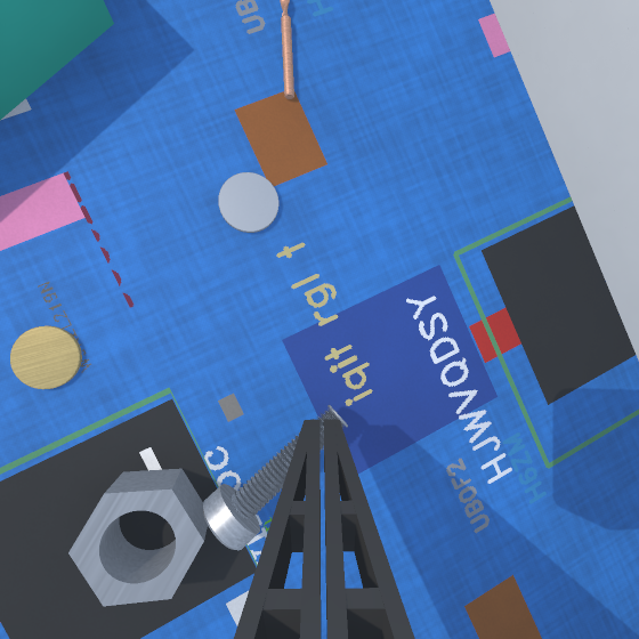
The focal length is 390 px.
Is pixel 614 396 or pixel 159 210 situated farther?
pixel 614 396

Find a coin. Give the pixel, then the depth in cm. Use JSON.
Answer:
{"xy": [248, 202], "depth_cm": 13.5}

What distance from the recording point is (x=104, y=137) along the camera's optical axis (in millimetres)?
129

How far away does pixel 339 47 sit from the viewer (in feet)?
0.469

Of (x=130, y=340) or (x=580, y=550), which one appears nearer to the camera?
(x=130, y=340)

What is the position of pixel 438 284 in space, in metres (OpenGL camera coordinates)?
(0.045, 0.013, -0.148)

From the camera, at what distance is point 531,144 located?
15.5cm

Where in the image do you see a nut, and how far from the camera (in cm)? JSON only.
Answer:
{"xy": [128, 563], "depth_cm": 12.1}

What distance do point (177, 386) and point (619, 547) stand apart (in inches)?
7.32

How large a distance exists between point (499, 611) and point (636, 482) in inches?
3.03

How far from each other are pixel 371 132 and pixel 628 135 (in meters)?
0.450

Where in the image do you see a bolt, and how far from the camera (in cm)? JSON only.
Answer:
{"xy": [242, 506], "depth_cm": 12.2}

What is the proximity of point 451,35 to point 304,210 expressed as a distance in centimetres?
9.0

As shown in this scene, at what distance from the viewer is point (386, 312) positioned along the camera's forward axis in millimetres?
145

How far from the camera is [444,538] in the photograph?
0.147 m

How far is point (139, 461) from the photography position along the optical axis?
0.130m

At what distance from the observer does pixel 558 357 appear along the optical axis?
6.15 inches

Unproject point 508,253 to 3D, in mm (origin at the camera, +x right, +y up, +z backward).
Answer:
(74, 26, -153)

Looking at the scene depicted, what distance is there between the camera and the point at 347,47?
0.143 m
